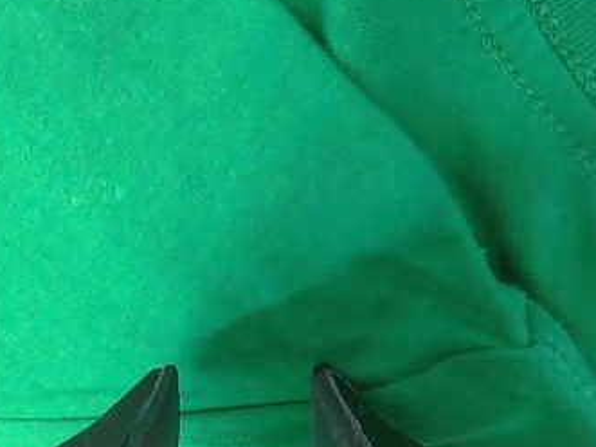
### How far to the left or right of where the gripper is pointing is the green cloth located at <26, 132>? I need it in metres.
0.045 m to the left.

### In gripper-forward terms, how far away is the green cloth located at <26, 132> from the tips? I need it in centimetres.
Still 3.8 cm.

